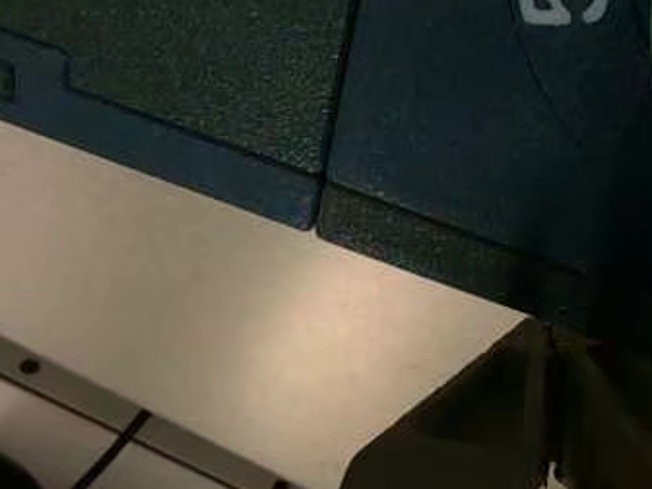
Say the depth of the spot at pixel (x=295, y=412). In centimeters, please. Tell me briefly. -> The spot at pixel (x=295, y=412) lies at roughly 28.1 centimetres from the camera.
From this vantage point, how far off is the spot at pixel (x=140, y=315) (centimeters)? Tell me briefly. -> The distance from the camera to the spot at pixel (x=140, y=315) is 28.1 centimetres.
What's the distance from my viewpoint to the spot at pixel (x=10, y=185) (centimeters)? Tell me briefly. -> Relative to the camera, the spot at pixel (x=10, y=185) sits at a depth of 26.8 centimetres.
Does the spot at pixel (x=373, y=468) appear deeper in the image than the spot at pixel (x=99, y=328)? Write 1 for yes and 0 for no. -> 0
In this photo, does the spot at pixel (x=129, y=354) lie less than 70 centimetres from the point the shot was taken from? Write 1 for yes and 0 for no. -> 1
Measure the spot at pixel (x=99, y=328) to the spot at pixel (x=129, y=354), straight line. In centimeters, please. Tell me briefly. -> Going straight from the spot at pixel (x=99, y=328) to the spot at pixel (x=129, y=354) covers 1.2 centimetres.
